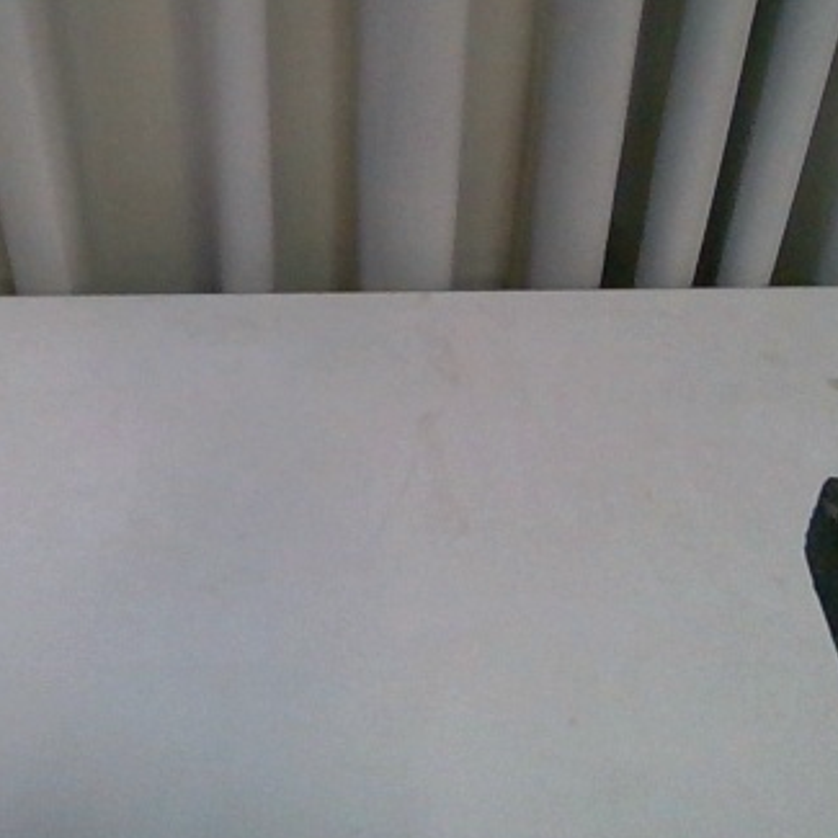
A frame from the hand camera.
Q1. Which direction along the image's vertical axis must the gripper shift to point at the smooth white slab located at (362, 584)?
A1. down

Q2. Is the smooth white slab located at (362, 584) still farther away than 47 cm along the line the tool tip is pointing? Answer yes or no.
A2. no

